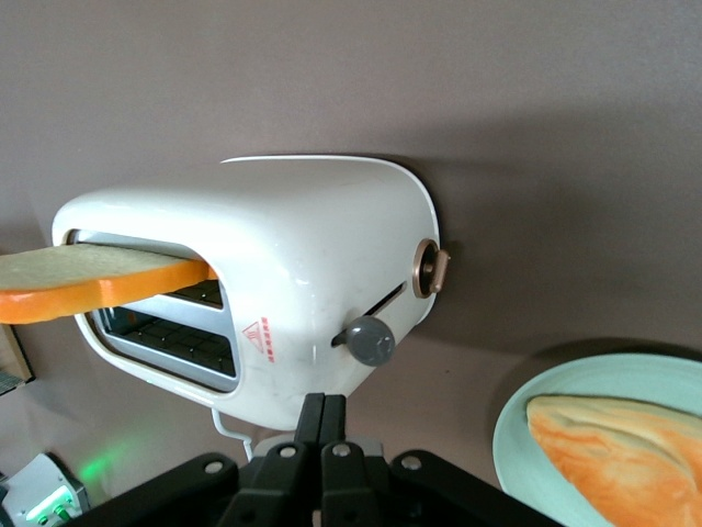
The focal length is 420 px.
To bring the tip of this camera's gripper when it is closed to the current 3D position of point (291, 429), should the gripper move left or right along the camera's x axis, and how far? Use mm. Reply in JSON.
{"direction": "left", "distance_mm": 24}

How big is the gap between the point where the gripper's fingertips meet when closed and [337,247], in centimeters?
7.6

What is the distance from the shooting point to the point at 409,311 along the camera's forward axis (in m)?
0.268

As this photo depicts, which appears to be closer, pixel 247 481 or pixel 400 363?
pixel 247 481

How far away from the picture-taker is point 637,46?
22.0 cm

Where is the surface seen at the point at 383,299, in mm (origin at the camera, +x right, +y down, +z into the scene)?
(15, 19, 237)

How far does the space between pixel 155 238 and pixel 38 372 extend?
86.0 centimetres

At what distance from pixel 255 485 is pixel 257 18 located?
344 millimetres

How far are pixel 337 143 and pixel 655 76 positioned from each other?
7.99 inches

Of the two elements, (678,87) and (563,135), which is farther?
(563,135)

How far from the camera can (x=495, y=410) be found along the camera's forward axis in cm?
33.2

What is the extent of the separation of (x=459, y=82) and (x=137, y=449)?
752 millimetres

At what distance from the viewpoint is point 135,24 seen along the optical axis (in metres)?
0.399

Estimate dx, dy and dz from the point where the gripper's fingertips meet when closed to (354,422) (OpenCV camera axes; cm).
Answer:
(0.9, 10.2, 26.1)

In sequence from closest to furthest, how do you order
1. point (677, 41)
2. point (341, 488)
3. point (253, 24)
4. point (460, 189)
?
point (341, 488) < point (677, 41) < point (460, 189) < point (253, 24)

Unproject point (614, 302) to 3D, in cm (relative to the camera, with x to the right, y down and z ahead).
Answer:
(16.3, 2.4, 26.3)

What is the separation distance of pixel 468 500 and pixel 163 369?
23.5 centimetres

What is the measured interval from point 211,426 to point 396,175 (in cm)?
44.9

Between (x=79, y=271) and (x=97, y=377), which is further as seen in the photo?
(x=97, y=377)

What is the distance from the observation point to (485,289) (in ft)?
0.999

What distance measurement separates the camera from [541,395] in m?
0.298

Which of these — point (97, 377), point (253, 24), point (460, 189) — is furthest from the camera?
point (97, 377)

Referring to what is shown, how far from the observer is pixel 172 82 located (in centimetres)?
39.7

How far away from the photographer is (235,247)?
0.621ft

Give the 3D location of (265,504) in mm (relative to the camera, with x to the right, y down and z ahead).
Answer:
(-18, 48, 83)

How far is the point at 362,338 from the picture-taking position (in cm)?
18.8

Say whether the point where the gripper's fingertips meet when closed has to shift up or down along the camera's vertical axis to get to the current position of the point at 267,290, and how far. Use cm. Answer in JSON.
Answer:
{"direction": "up", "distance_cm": 4.2}
